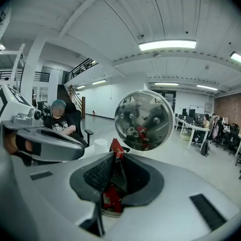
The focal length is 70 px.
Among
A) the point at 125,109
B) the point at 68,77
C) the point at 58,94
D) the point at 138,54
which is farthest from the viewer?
the point at 68,77

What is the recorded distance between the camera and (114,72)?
3266 millimetres

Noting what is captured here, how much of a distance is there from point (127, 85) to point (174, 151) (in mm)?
3498

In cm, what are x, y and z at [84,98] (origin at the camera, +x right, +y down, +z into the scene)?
(-202.7, -123.2, 365.2)

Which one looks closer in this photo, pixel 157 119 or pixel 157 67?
pixel 157 119

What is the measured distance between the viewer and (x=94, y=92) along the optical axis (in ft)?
15.675

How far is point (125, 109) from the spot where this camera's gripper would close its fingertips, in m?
0.082

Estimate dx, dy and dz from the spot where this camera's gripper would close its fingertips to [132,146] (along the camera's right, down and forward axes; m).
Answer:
(0.035, 0.008, 0.048)

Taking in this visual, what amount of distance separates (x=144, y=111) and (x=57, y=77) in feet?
13.286

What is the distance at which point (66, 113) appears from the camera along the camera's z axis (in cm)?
99.3

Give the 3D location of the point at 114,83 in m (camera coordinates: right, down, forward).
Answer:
(-0.367, -2.164, 3.868)

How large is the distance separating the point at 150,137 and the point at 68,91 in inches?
270.43

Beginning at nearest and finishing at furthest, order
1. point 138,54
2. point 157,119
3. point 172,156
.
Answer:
point 157,119 → point 172,156 → point 138,54

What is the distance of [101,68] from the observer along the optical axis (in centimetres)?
276.8

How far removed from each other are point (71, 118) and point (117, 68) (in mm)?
2812

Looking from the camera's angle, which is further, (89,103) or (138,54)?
(89,103)

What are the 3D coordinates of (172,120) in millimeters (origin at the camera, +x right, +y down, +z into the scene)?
(86, 0, 103)

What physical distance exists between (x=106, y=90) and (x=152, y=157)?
4.243m

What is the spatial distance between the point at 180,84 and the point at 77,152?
17.080ft

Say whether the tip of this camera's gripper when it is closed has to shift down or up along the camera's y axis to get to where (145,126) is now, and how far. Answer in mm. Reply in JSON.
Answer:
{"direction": "up", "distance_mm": 41}

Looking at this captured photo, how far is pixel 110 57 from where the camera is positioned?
2.010m

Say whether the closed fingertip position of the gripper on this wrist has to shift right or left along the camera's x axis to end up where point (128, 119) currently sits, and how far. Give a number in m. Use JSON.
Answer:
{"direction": "right", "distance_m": 0.024}

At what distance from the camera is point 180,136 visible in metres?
2.669

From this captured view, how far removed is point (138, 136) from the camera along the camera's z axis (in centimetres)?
13.5

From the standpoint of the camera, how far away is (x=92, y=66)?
2900mm

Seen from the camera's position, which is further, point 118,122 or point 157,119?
point 118,122

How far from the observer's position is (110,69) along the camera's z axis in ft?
8.693
